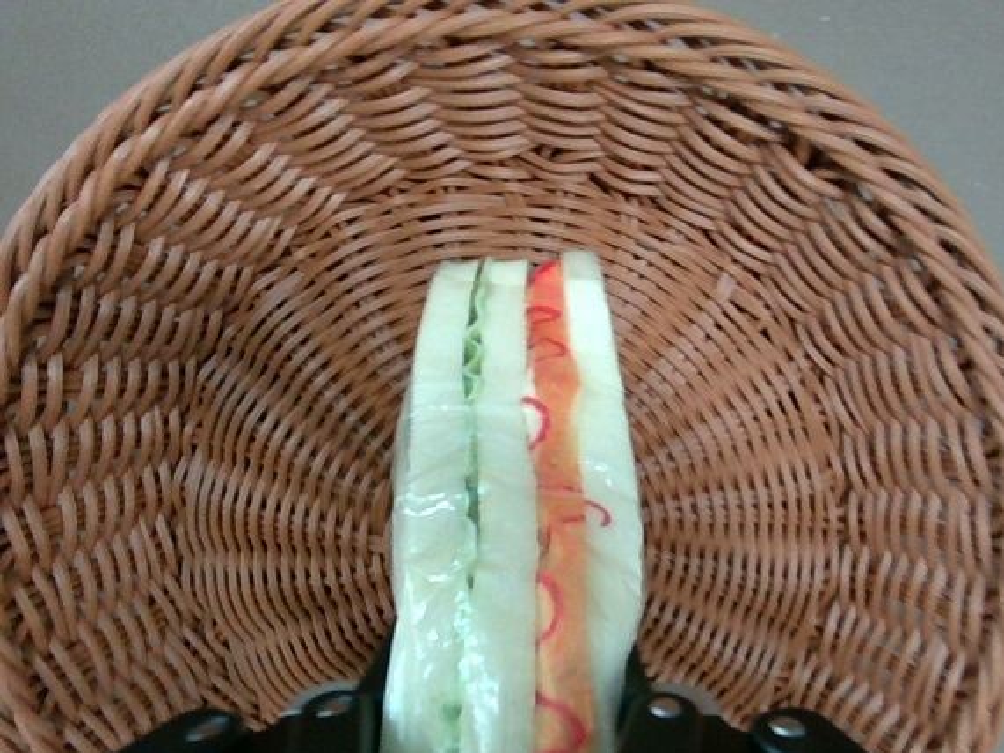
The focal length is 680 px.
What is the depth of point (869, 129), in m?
0.162
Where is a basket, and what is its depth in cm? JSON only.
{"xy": [844, 440], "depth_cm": 21.6}
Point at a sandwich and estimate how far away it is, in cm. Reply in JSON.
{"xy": [510, 563], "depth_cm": 13.3}
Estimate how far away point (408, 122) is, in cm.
18.3
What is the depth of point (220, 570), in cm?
22.0
